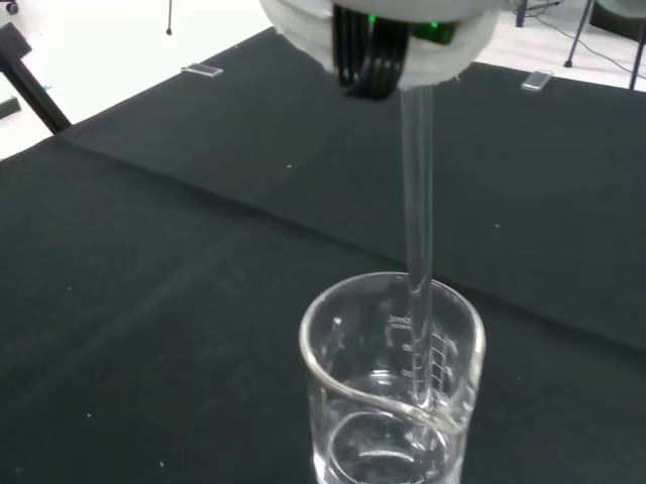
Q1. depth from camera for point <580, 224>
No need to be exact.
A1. Depth: 43cm.

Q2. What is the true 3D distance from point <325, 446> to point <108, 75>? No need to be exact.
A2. I'd say 265cm.

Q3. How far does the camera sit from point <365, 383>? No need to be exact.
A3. 27cm or so.

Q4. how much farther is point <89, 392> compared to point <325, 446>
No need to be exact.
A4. Something like 8cm.

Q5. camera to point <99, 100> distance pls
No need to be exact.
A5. It's about 242cm away.

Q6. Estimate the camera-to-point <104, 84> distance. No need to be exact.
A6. Close to 253cm.

